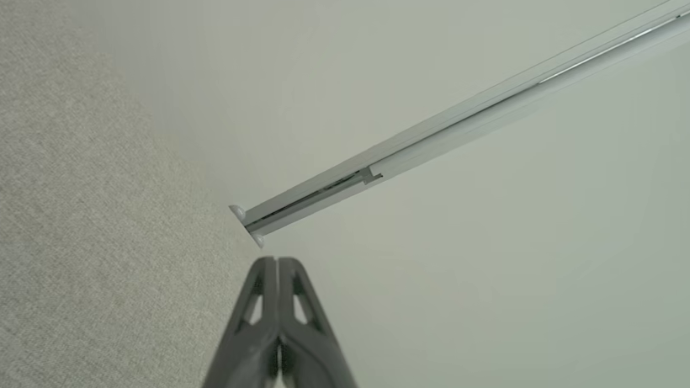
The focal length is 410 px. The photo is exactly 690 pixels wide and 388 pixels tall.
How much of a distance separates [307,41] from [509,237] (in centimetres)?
53.4

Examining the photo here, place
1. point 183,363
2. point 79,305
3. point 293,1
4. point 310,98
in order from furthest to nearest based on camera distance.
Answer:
point 310,98
point 293,1
point 183,363
point 79,305

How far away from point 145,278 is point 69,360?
0.254 feet

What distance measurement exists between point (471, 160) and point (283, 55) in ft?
1.220

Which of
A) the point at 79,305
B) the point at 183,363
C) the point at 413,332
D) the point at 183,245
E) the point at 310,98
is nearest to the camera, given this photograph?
the point at 79,305

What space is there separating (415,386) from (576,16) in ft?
2.794

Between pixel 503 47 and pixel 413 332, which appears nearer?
pixel 503 47

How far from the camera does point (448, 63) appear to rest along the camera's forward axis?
69.7cm

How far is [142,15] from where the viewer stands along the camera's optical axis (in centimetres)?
61.9

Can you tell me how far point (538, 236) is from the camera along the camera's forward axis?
2.812 feet

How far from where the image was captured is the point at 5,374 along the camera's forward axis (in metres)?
0.136

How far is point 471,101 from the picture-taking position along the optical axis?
0.729 meters

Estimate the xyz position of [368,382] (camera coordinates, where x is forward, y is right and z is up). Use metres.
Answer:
(1.030, 0.062, -0.482)

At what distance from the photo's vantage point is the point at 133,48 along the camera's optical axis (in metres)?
0.638

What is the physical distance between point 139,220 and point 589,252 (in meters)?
0.885

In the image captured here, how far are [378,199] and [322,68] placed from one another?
0.260 m

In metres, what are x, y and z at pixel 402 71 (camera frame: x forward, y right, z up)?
(0.696, 0.088, 0.193)

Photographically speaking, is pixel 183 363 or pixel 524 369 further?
pixel 524 369

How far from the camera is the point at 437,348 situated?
984mm

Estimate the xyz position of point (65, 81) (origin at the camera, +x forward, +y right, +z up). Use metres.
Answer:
(0.265, -0.190, 0.078)

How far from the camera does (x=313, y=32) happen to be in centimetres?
65.6

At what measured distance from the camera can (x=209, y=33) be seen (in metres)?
0.640
